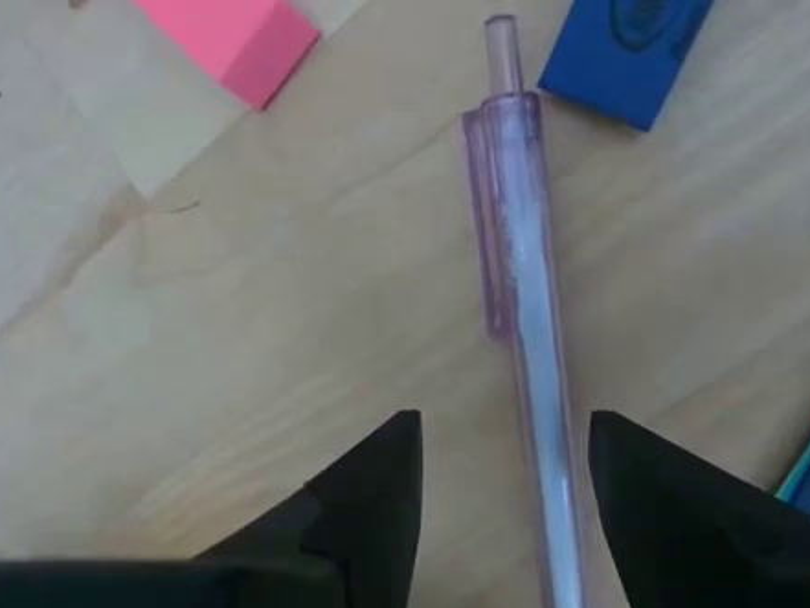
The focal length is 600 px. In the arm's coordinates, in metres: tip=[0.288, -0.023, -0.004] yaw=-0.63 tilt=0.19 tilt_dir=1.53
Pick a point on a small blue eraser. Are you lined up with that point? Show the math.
Small blue eraser: at (627, 37)
Spot straight below the gripper: (510, 427)
Offset right in the image ≈ 0.018 m
Offset up in the image ≈ 0.067 m
Image right, in the arm's axes = (cos(yaw), sin(yaw)) = (cos(-0.63), sin(-0.63)) = (0.808, -0.589)
Image up, in the arm's axes = (-sin(yaw), cos(yaw)) = (0.589, 0.808)
Move = offset right * image right + offset up * image up = 0.018 * (0.808, -0.589) + 0.067 * (0.589, 0.808) = (0.054, 0.044) m
Target = tip + move = (0.288, -0.023) + (0.054, 0.044) = (0.342, 0.021) m
Distance to move = sqrt(0.054^2 + 0.044^2) = 0.070 m
Lined up (within 0.02 m)? 0.070 >= 0.02, so no
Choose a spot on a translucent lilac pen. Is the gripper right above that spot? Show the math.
Translucent lilac pen: at (506, 138)
Spot straight below the gripper: (510, 427)
Offset right in the image ≈ -0.002 m
Offset up in the image ≈ 0.053 m
Image right, in the arm's axes = (cos(yaw), sin(yaw)) = (cos(-0.63), sin(-0.63)) = (0.808, -0.589)
Image up, in the arm's axes = (-sin(yaw), cos(yaw)) = (0.589, 0.808)
Move = offset right * image right + offset up * image up = -0.002 * (0.808, -0.589) + 0.053 * (0.589, 0.808) = (0.030, 0.044) m
Target = tip + move = (0.288, -0.023) + (0.030, 0.044) = (0.318, 0.021) m
Distance to move = sqrt(0.030^2 + 0.044^2) = 0.053 m
Lined up (within 0.02 m)? 0.053 >= 0.02, so no
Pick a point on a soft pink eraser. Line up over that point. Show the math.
Soft pink eraser: at (248, 39)
Spot straight below the gripper: (510, 427)
Offset right in the image ≈ -0.047 m
Offset up in the image ≈ 0.071 m
Image right, in the arm's axes = (cos(yaw), sin(yaw)) = (cos(-0.63), sin(-0.63)) = (0.808, -0.589)
Image up, in the arm's axes = (-sin(yaw), cos(yaw)) = (0.589, 0.808)
Move = offset right * image right + offset up * image up = -0.047 * (0.808, -0.589) + 0.071 * (0.589, 0.808) = (0.004, 0.085) m
Target = tip + move = (0.288, -0.023) + (0.004, 0.085) = (0.292, 0.062) m
Distance to move = sqrt(0.004^2 + 0.085^2) = 0.085 m
Lined up to begin with (within 0.02 m)? 0.085 >= 0.02, so no
